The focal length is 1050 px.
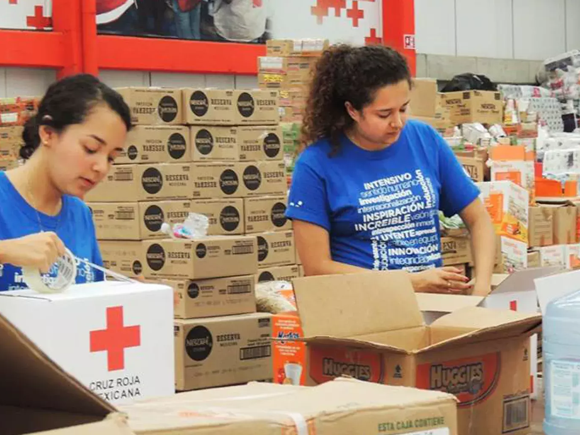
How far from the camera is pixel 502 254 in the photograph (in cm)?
556

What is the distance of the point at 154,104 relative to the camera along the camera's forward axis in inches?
222

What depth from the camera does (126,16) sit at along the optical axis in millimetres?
8343

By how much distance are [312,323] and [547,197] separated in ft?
18.4

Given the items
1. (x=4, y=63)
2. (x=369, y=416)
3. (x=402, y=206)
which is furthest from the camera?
(x=4, y=63)

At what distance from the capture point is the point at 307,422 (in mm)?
1116

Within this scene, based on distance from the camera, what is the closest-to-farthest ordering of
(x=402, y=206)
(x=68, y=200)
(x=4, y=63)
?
(x=68, y=200)
(x=402, y=206)
(x=4, y=63)

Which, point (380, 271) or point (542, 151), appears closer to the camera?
point (380, 271)

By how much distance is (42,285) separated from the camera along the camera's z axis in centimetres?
161

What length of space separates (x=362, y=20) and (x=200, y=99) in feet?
15.3

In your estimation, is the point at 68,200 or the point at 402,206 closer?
the point at 68,200

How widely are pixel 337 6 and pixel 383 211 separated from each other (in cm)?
766

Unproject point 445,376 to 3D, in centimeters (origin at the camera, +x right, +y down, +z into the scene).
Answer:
(26, 26, 172)

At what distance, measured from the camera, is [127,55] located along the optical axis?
822 centimetres

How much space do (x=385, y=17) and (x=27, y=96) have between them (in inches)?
152

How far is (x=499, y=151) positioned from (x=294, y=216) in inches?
157

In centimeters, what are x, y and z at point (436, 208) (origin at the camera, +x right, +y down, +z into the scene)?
(37, -2, 266)

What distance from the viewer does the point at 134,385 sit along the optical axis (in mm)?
1584

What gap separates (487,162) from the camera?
6.67 meters

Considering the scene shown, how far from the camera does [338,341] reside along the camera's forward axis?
5.78ft

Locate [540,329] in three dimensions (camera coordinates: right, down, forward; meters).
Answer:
(0.46, 0.20, 1.90)

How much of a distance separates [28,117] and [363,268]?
0.86 metres

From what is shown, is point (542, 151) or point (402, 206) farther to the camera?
point (542, 151)
